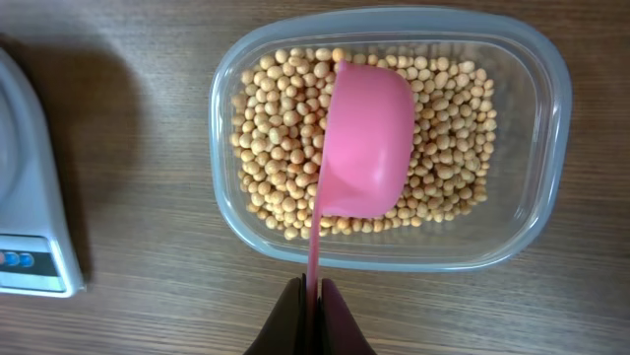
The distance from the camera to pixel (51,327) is 29.7 cm.
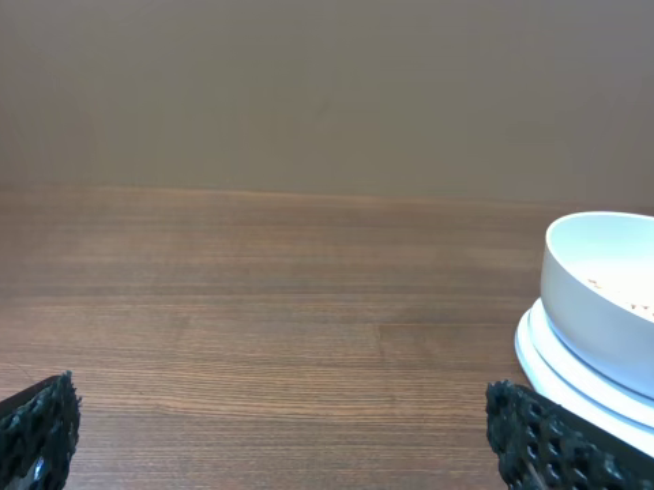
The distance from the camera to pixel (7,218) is 48.5 cm.
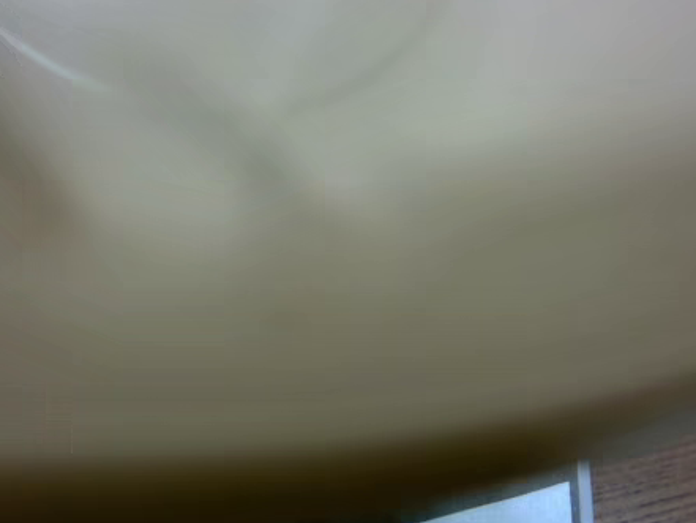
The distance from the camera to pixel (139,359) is 11.6 cm.
